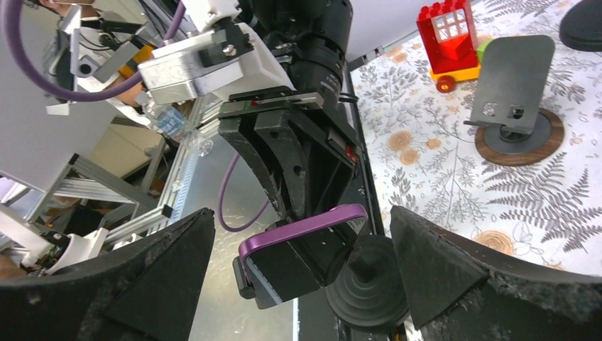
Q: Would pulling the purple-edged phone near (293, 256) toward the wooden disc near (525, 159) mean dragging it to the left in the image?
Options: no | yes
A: no
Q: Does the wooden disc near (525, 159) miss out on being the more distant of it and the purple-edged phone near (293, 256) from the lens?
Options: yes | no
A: no
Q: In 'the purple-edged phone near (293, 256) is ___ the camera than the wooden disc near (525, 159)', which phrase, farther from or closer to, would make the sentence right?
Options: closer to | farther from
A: closer to
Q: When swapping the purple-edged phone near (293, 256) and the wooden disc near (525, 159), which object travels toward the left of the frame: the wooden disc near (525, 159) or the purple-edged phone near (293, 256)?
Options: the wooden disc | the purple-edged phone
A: the wooden disc
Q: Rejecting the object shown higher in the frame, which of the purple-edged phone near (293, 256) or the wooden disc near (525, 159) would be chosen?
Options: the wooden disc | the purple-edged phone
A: the purple-edged phone
